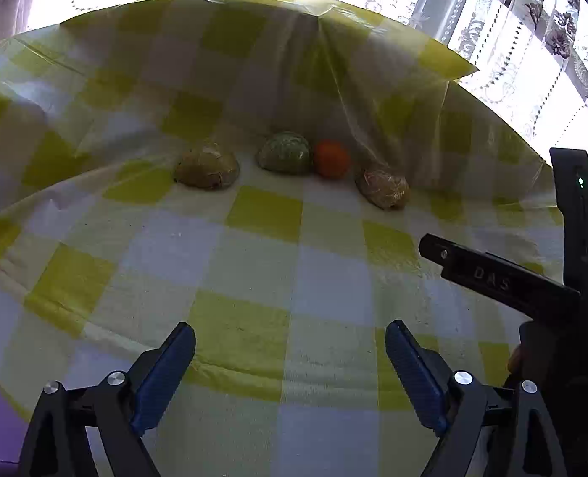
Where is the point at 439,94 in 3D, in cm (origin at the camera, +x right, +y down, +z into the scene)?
(16.7, -17.1, 23.2)

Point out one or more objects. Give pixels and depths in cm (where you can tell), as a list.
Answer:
- yellow-and-white tablecloth [248,313]: 14.3 cm
- lace curtain [563,40]

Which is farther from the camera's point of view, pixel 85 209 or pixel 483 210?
pixel 483 210

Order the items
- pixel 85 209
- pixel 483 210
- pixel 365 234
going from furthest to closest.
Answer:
pixel 483 210
pixel 365 234
pixel 85 209

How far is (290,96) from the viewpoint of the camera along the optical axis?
0.831 ft

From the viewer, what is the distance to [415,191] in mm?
319

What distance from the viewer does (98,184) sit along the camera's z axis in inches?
6.90

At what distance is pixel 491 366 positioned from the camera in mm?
156

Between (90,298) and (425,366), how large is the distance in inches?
6.83

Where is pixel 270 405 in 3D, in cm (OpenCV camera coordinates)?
(-1.2, 8.3, 10.9)

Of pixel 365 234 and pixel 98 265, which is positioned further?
pixel 365 234

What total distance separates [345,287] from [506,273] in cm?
10.8

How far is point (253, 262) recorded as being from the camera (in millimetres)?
170

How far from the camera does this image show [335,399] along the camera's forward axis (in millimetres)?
119

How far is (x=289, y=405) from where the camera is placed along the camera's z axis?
0.11 meters

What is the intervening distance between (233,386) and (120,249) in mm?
115

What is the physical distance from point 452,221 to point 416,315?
0.19 meters

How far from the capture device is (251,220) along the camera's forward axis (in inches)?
7.80
